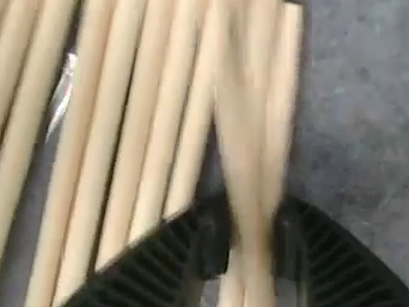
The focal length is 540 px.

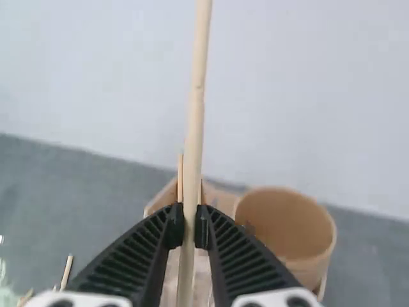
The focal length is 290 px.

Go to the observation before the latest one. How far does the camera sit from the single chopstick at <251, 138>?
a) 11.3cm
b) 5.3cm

a

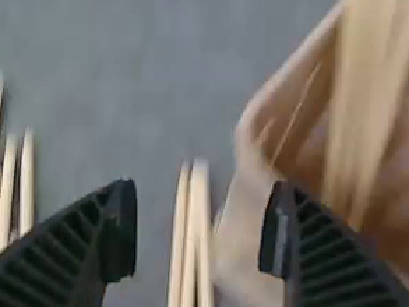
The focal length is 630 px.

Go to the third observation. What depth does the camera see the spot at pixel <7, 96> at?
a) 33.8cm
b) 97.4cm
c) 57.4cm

a

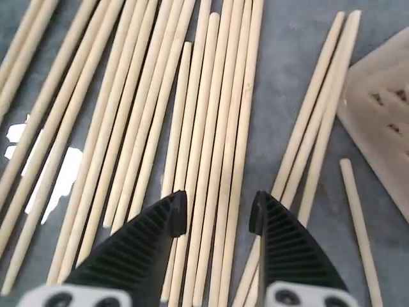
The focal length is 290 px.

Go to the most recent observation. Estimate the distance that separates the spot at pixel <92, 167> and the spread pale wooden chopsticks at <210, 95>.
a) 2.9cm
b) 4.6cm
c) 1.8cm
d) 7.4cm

d

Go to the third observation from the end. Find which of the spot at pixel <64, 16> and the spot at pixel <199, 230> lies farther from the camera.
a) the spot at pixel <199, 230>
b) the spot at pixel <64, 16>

b

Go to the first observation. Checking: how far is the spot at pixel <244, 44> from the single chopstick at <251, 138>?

2.0cm

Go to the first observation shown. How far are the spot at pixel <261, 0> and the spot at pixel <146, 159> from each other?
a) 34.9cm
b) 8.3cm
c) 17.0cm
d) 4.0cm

d

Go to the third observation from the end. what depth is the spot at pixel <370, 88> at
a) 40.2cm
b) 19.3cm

a

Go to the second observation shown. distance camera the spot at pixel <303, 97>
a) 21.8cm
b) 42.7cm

b

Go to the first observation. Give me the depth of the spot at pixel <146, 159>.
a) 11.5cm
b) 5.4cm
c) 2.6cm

a

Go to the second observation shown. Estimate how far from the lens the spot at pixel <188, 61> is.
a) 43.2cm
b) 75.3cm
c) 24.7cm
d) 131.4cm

a

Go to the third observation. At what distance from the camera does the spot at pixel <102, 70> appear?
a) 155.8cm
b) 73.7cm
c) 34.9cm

c

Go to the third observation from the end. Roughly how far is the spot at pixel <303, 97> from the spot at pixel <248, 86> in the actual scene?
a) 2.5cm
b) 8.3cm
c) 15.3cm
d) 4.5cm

b

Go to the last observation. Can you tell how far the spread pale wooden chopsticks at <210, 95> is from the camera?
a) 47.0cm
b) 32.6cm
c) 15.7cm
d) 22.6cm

c

